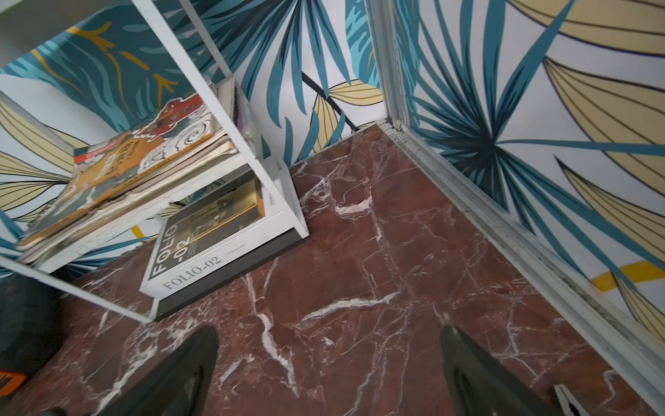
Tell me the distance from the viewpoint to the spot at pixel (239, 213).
0.412 metres
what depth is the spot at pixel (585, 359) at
0.198 metres
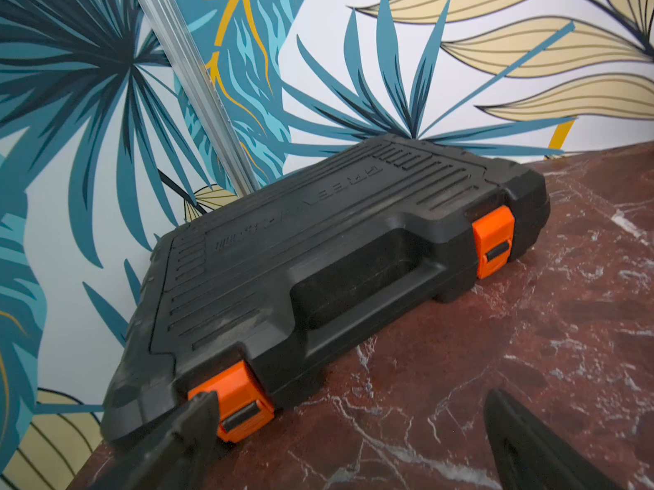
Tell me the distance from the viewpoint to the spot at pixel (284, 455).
0.196 metres
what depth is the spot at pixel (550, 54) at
0.339 metres
